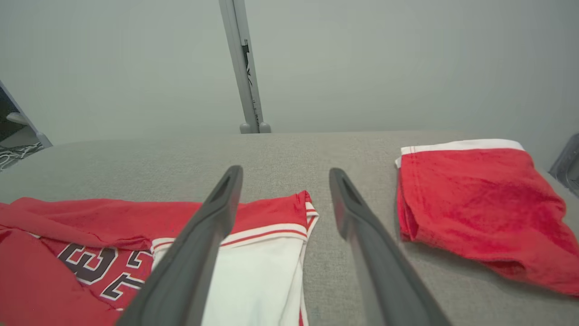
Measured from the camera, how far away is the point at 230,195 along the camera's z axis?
8.7 centimetres

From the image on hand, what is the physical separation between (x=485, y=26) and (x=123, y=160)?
2.844 feet

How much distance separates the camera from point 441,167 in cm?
25.7

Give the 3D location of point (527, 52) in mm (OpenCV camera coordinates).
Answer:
(616, -276, 531)

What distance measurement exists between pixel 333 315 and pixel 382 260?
0.15 m

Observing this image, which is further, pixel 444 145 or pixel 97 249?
pixel 444 145

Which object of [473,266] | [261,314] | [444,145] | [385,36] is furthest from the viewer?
[385,36]

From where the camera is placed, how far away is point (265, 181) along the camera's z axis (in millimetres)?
317

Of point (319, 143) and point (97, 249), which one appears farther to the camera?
point (319, 143)

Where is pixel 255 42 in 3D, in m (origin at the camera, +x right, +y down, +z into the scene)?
(-0.093, -0.337, 0.630)

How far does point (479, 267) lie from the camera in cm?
19.9

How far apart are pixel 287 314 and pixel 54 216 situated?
1.006 feet

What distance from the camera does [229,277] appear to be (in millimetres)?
195

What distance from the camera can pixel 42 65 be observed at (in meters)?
0.78

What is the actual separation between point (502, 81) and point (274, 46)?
63.8cm

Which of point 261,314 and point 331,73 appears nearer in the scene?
point 261,314

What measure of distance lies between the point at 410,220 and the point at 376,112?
544mm

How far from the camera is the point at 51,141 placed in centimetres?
101.1

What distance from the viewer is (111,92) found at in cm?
79.9

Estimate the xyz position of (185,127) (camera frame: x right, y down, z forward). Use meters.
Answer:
(-0.388, -0.126, 0.836)

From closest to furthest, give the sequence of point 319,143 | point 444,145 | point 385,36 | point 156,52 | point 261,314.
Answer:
1. point 261,314
2. point 444,145
3. point 319,143
4. point 385,36
5. point 156,52

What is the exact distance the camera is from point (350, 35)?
1.913 ft

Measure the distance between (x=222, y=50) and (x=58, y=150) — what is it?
18.87 inches
